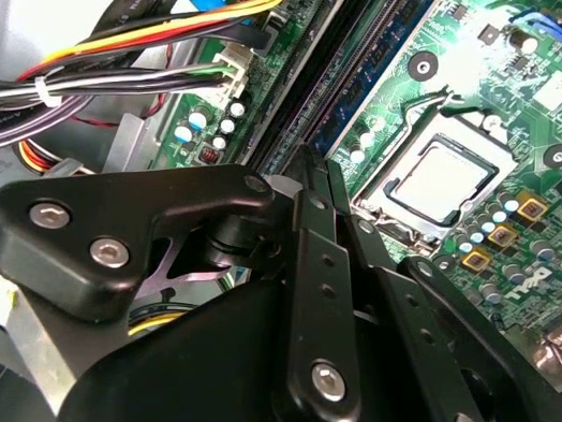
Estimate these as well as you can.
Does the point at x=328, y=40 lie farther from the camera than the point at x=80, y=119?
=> No.
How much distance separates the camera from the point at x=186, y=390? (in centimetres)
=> It's roughly 6.2 cm from the lens.
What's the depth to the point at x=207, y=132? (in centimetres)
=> It's 19.0 cm away.
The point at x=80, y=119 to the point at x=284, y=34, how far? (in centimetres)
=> Estimated: 11.2 cm.
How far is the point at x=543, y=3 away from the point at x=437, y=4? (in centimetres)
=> It comes to 4.0 cm.
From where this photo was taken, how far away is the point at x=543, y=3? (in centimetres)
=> Around 15.2 cm.
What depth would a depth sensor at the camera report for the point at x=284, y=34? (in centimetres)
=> Depth: 16.5 cm.
